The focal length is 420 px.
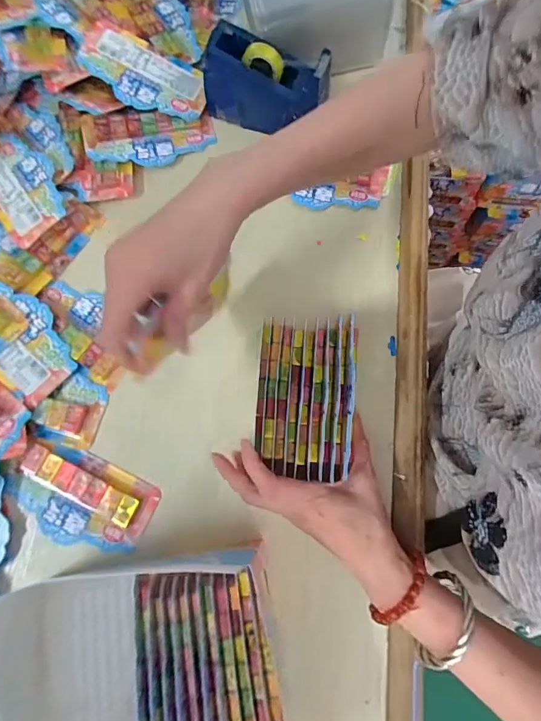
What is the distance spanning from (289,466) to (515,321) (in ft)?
0.681

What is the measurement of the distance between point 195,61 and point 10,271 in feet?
1.075

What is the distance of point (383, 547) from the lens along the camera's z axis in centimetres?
33.1

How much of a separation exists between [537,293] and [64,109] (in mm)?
528

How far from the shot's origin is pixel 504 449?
257mm

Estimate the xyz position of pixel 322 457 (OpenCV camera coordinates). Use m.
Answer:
(0.045, 0.082, 0.362)

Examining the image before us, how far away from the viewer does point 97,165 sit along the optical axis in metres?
0.457

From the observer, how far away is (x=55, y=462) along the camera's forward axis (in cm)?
40.9

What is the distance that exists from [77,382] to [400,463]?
1.060 ft

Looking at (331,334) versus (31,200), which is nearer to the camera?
(331,334)

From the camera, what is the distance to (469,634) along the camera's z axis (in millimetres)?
297

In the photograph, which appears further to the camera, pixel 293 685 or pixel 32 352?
pixel 32 352

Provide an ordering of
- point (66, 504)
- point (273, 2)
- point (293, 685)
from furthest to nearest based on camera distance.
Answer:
point (273, 2), point (66, 504), point (293, 685)

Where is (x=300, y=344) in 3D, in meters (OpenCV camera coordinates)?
(0.028, -0.016, 0.382)

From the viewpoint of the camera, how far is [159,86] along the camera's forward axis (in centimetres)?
46.5

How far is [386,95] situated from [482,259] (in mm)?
714

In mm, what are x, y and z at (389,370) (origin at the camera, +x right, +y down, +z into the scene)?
(118, 9, 409)

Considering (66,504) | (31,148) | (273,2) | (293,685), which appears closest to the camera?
(293,685)

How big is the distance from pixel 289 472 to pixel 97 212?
14.00 inches

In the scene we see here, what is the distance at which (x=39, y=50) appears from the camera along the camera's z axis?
1.487 feet

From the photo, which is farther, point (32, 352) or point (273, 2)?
point (273, 2)

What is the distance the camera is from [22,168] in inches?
17.95

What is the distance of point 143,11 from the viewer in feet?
1.572
